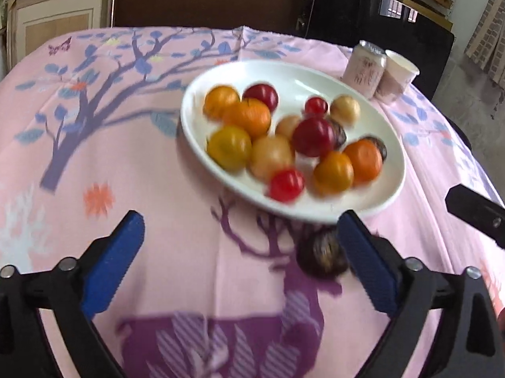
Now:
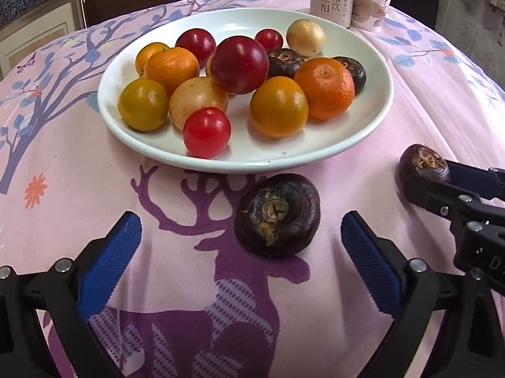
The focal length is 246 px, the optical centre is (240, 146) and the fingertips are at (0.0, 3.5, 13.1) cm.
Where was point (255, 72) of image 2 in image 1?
[328, 147]
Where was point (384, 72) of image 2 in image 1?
[400, 155]
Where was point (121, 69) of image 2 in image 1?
[192, 100]
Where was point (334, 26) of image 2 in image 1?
[366, 103]
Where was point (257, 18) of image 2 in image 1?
[307, 80]
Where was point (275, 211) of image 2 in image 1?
[331, 250]
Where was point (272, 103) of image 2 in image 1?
[334, 172]
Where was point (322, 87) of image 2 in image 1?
[362, 164]
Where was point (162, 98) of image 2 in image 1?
[248, 147]
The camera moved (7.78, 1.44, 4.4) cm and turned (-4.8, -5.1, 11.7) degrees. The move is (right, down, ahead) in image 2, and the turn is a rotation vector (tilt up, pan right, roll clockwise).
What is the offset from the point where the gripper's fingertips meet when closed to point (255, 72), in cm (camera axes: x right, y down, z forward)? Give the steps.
In image 1: (328, 147)
Lens distortion: small
With the camera's turn undone = (328, 147) rotated by (4.8, 5.1, -11.7) degrees = (350, 105)
Shift in x = 350 - 255 = 95 px
Pixels from centre = 350 - 240 = 110 px
Depth = (focal length * move right - pixels from centre * move ahead) / shift = (246 * 7.78 - 110 * 4.4) / 95 = (1913.88 - 484) / 95 = 1429.88 / 95 = 15.1 cm
Right of the camera: about 1.0 cm
Down from the camera: about -4.7 cm
From the fingertips = (right, down, depth) - fingertips = (1.0, -4.7, 15.1) - (0.0, 3.5, 13.1) = (1.0, -8.2, 2.0) cm
If I closed now, would that point be between the fingertips? no
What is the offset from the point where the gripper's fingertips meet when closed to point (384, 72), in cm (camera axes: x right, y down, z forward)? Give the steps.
In image 1: (400, 155)
Lens distortion: too large to triangulate
Estimated depth: about 17.6 cm
Right of the camera: about 12.2 cm
Down from the camera: about -6.3 cm
From the fingertips = (right, down, depth) - fingertips = (12.2, -6.3, 17.6) - (0.0, 3.5, 13.1) = (12.2, -9.8, 4.5) cm
If I closed now, would that point be between the fingertips? no
